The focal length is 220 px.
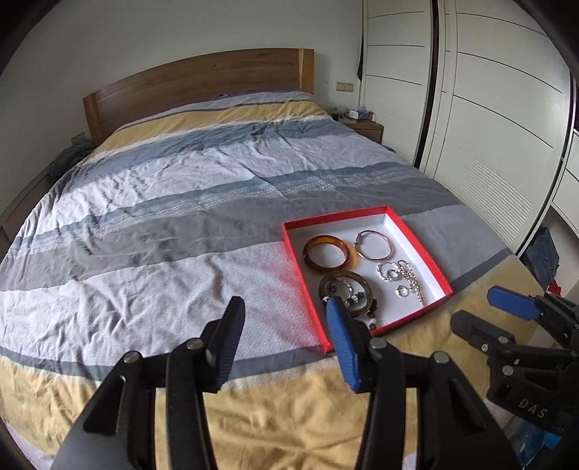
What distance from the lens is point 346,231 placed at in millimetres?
387

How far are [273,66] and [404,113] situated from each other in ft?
3.342

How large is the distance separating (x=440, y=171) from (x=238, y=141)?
1214 mm

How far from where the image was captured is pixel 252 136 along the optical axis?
2.760ft

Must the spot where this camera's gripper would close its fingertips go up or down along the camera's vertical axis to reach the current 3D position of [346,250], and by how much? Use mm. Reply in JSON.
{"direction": "up", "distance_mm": 24}

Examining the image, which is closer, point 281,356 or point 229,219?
point 281,356

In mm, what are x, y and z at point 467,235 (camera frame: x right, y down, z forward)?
(410, -18, 381)

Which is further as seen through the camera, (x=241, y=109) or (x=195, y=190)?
(x=241, y=109)

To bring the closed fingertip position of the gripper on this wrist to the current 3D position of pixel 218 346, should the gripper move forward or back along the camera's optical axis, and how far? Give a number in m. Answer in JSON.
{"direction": "back", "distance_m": 0.053}

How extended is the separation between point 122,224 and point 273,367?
46.9 centimetres

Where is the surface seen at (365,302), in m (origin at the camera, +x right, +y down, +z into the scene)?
(0.110, 0.082, 0.288)

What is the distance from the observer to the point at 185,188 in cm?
53.7

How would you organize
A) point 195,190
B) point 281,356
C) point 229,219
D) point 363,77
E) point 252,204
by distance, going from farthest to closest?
point 363,77, point 195,190, point 252,204, point 229,219, point 281,356

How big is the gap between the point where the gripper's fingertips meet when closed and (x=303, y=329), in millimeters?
152

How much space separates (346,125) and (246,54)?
0.931 meters

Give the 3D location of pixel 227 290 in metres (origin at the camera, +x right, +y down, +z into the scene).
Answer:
(-0.084, 0.068, 0.306)

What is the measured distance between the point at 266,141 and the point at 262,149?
0.335ft

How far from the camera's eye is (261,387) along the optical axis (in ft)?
0.687

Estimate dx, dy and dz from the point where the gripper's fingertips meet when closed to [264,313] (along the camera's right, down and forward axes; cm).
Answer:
(-2.8, 5.7, 14.8)

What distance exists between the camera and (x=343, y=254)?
1.158ft

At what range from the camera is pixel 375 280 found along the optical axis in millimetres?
315

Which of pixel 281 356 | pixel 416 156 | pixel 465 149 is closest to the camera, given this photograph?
pixel 281 356

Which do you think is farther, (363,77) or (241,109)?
(363,77)

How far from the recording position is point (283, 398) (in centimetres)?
19.9

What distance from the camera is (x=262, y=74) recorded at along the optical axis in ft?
4.259

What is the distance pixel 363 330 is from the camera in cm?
8.9

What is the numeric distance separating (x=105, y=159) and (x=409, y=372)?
54.95 inches
